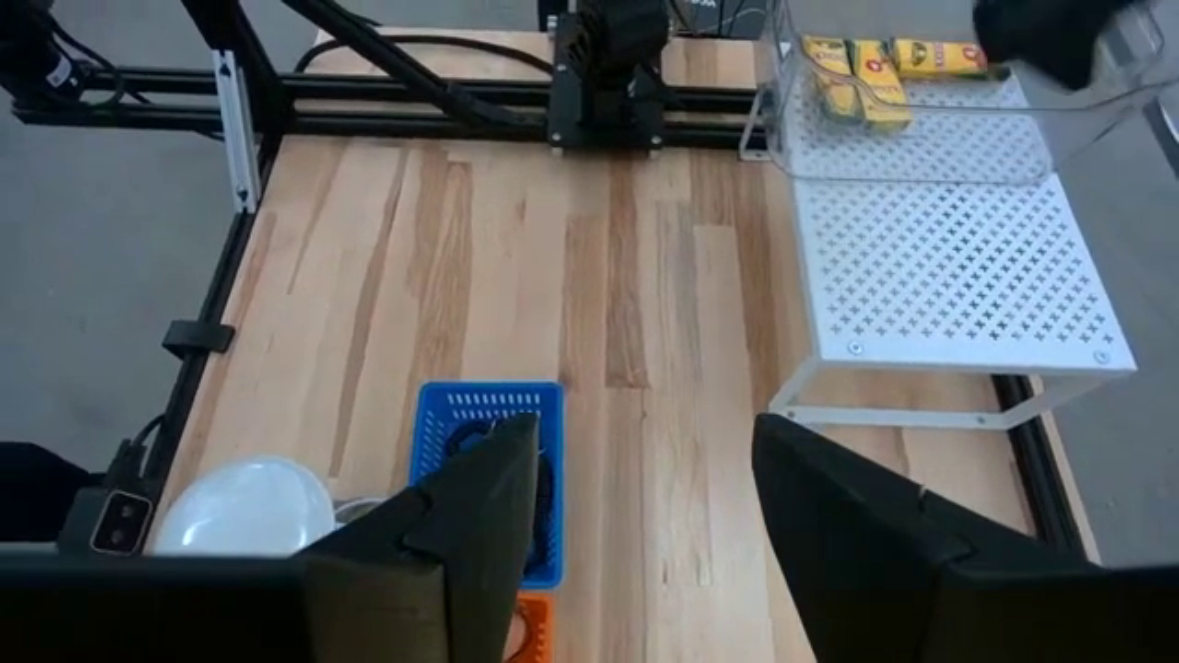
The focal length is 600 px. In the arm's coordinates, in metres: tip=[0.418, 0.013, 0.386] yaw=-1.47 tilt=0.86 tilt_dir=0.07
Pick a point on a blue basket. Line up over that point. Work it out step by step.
Blue basket: pixel (452, 402)
Spot straight below the gripper: (590, 609)
Error right in the picture ≈ -0.115 m
Error up in the picture ≈ 0.152 m
Picture right, in the arm's axes = (cos(yaw), sin(yaw)) = (cos(-1.47), sin(-1.47)) = (0.101, -0.995)
Picture up, in the arm's axes = (-sin(yaw), cos(yaw)) = (0.995, 0.101)
Move = error right · picture right + error up · picture up = -0.115 · (0.101, -0.995) + 0.152 · (0.995, 0.101) = (0.140, 0.130) m
Target = tip + move = (0.418, 0.013) + (0.140, 0.130) = (0.558, 0.143) m
Length of the move = √(0.140² + 0.130²) = 0.191 m
Lined up before the move (within 0.02 m)? 0.191 ≥ 0.02, so no
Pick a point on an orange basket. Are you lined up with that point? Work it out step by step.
Orange basket: pixel (535, 604)
Spot straight below the gripper: (590, 609)
Error right in the picture ≈ -0.039 m
Error up in the picture ≈ -0.001 m
Picture right, in the arm's axes = (cos(yaw), sin(yaw)) = (cos(-1.47), sin(-1.47)) = (0.101, -0.995)
Picture up, in the arm's axes = (-sin(yaw), cos(yaw)) = (0.995, 0.101)
Move = error right · picture right + error up · picture up = -0.039 · (0.101, -0.995) + (-0.001) · (0.995, 0.101) = (-0.005, 0.039) m
Target = tip + move = (0.418, 0.013) + (-0.005, 0.039) = (0.413, 0.052) m
Length of the move = √((-0.005)² + 0.039²) = 0.039 m
Lined up (within 0.02 m)? 0.039 ≥ 0.02, so no
